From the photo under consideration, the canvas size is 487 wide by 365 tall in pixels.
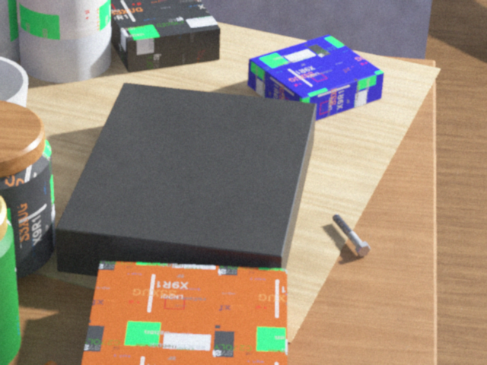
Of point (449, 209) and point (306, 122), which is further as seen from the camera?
point (449, 209)

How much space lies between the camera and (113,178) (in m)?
0.954

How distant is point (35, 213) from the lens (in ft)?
2.921

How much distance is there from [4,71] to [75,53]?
139mm

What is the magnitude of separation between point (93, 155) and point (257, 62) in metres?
0.199

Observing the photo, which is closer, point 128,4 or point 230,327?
point 230,327

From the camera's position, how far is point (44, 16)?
1.099m

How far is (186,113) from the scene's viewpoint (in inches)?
40.47

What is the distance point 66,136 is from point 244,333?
0.297 meters

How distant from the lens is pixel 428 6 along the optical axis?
155.3 cm

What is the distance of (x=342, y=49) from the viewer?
1.140 meters

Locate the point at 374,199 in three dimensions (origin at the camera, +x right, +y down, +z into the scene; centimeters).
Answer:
(9.6, 1.3, 100.9)

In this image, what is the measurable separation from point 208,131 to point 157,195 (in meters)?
0.090

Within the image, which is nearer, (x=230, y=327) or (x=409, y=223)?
(x=230, y=327)

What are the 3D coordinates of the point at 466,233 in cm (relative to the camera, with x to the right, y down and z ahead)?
(41.0, 9.5, 253.6)

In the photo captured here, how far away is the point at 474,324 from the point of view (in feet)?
7.617

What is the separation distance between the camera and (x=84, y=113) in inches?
43.02
